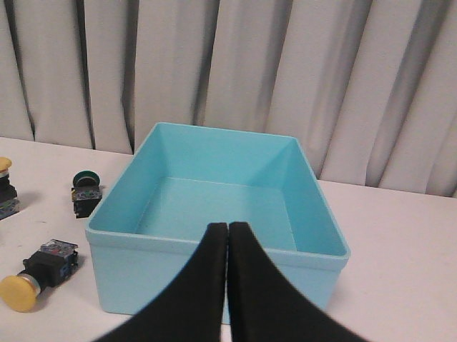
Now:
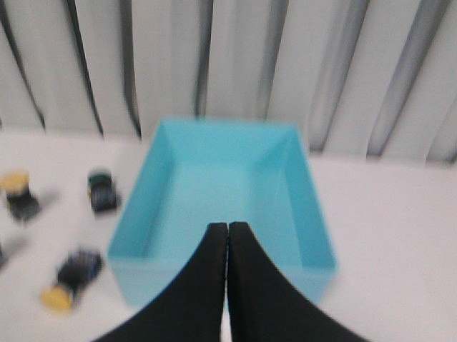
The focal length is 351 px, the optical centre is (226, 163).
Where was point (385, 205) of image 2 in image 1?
[390, 224]
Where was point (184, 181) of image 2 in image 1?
[176, 190]
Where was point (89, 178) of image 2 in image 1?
[75, 177]
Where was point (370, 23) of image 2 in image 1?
[369, 36]
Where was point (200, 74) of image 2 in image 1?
[200, 86]
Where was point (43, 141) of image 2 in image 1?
[31, 147]
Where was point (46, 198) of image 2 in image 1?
[26, 198]
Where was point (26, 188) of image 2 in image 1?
[5, 173]
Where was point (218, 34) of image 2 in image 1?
[221, 42]
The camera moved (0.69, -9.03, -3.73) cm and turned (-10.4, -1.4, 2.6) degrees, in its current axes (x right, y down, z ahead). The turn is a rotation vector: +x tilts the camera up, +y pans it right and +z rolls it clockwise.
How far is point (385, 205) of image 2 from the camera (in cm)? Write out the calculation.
Match in image 1: (390, 224)
Lens distortion: small
With the camera's turn undone = (390, 224) rotated by (10.4, 1.4, -2.6) degrees = (400, 152)
Parallax in y = 152 − 205 = -53 px
Pixels from centre = 152 − 163 = -11 px
Depth = (focal length × move down − pixels from centre × move ahead) ÷ parallax = (351 × (-9.03) − (-11) × (-3.73)) ÷ (-53) = (-3169.53 − 41.03) ÷ (-53) = -3210.56 ÷ (-53) = 60.6 cm
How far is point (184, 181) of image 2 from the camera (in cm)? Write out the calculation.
Match in image 1: (176, 190)
Lens distortion: small
With the camera's turn undone = (176, 190) rotated by (10.4, 1.4, -2.6) degrees = (184, 128)
Parallax in y = 128 − 181 = -53 px
Pixels from centre = 128 − 163 = -35 px
Depth = (focal length × move down − pixels from centre × move ahead) ÷ parallax = (351 × (-9.03) − (-35) × (-3.73)) ÷ (-53) = (-3169.53 − 130.55) ÷ (-53) = -3300.08 ÷ (-53) = 62.3 cm
